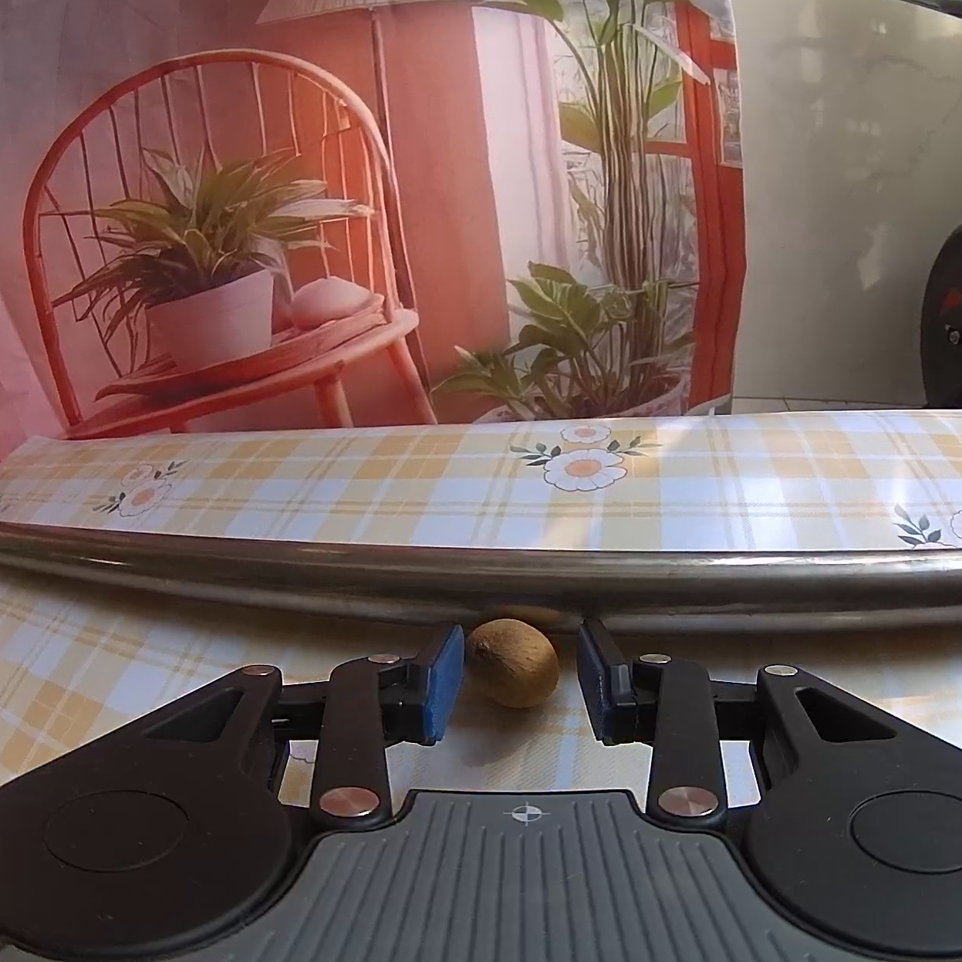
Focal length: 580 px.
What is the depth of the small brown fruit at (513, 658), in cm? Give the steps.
True span ≈ 2.6 cm
Opposite edges: (513, 619), (513, 707)
Span in the image = 707 − 619 = 88 px
Distance = focal length × true span / span in the image = 580 × 2.6 / 88 = 17.1 cm
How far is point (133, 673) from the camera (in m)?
0.19
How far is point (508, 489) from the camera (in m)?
0.26
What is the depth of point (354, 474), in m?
0.29
